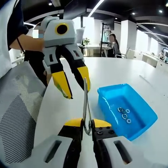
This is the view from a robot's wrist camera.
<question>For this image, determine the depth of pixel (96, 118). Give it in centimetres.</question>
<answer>18.5 centimetres</answer>
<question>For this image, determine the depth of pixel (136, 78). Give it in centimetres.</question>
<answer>37.4 centimetres</answer>
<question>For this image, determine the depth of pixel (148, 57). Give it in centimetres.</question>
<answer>209.4 centimetres</answer>
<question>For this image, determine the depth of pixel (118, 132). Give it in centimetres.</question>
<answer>11.5 centimetres</answer>
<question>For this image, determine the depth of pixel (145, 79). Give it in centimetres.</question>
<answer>36.4 centimetres</answer>
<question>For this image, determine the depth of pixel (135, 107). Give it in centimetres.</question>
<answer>18.7 centimetres</answer>
